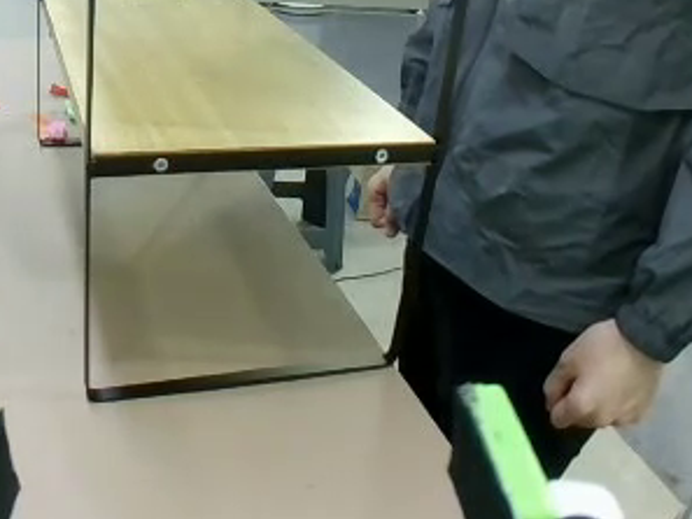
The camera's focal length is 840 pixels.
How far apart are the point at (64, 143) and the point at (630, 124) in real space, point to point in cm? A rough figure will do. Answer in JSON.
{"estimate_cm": 54}
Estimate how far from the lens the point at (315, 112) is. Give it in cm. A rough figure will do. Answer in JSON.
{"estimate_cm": 51}
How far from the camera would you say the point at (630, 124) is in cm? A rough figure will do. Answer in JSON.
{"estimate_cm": 59}
